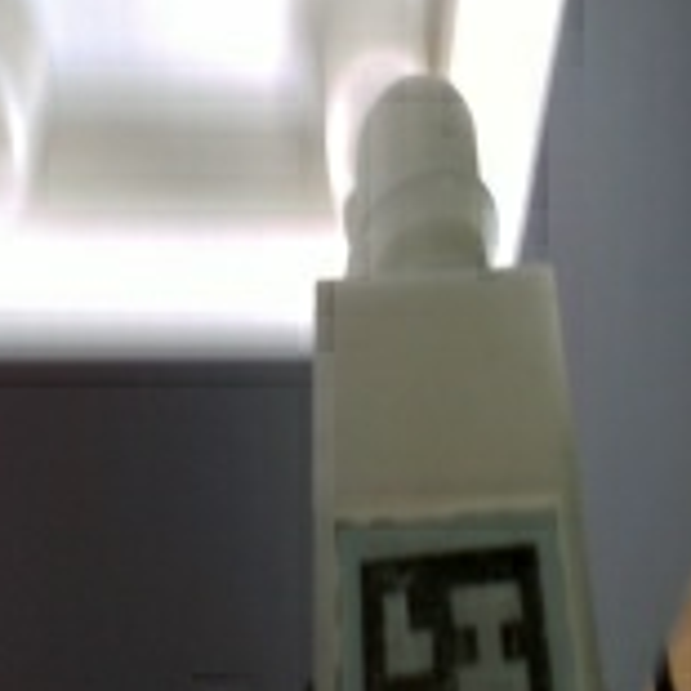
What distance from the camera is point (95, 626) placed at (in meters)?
0.339

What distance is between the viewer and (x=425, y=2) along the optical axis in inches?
8.67

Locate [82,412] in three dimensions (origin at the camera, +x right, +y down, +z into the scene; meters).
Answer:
(-0.102, 0.015, 0.285)

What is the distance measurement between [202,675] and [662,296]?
24.1 centimetres

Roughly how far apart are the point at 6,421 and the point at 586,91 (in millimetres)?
227

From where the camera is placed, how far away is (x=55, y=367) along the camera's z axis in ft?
0.903

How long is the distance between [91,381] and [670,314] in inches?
9.10

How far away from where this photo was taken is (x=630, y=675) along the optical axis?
39.1cm

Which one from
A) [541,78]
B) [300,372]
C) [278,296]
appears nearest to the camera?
[541,78]

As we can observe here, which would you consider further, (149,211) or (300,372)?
(300,372)

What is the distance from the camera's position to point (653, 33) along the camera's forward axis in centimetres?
23.1

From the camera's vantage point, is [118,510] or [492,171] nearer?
[492,171]

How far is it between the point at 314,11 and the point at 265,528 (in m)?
0.146

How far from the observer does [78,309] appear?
22.8 cm

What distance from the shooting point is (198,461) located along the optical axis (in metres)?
0.300

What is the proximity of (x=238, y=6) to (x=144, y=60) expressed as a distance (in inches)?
1.21

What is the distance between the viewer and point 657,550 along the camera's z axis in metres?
0.345

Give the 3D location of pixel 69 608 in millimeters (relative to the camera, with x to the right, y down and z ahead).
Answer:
(-125, 67, 333)

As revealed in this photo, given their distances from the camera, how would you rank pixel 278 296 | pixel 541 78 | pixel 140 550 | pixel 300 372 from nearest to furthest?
1. pixel 541 78
2. pixel 278 296
3. pixel 300 372
4. pixel 140 550

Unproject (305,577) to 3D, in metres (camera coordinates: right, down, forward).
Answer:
(-0.019, 0.062, 0.335)

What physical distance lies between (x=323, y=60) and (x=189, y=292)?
0.193ft

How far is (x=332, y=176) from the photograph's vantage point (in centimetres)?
22.0

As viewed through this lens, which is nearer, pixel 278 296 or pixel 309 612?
pixel 278 296
